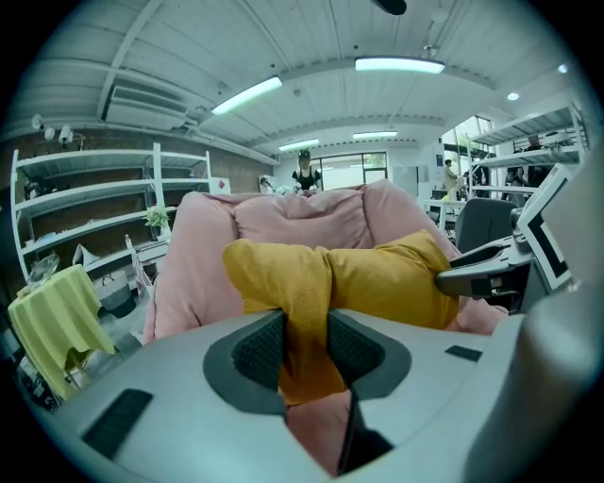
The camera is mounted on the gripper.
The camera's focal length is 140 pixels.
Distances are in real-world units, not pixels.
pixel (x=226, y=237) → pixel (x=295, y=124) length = 4.13m
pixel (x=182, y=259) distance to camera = 0.19m
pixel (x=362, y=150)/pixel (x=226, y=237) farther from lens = pixel (x=362, y=150)
